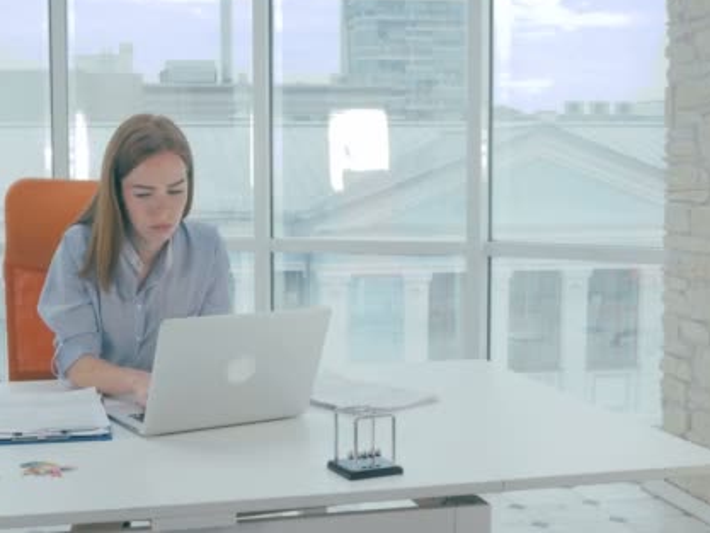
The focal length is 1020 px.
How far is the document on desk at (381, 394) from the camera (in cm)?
197.1
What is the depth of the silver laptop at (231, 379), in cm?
170.1
